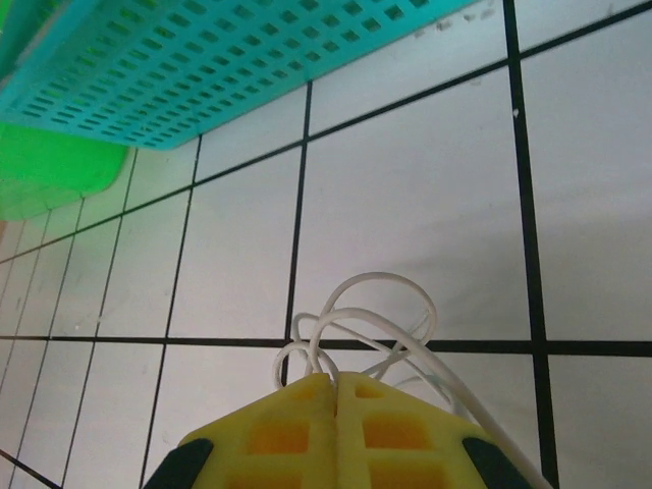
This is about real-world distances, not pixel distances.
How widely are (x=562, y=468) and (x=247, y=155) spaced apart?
20.1 centimetres

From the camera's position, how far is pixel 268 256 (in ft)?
0.649

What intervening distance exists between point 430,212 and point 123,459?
223 millimetres

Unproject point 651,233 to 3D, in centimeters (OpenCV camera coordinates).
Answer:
(8.5, -0.4, 10.4)

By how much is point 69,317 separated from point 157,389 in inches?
6.56

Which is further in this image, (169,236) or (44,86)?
(169,236)

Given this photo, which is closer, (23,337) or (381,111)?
(381,111)

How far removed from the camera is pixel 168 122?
0.242 metres

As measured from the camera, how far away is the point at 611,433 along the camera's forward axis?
0.099m

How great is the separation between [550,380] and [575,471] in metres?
0.022

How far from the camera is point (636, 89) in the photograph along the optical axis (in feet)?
0.378

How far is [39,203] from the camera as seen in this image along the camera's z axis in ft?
1.325

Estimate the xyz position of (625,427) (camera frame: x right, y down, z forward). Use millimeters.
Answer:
(73, 44, 97)

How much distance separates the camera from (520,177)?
130mm

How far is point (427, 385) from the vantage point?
0.428ft

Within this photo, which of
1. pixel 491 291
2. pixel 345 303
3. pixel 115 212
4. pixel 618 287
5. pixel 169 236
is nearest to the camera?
pixel 618 287

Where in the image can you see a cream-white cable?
[379,275]

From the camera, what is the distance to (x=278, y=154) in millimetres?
215
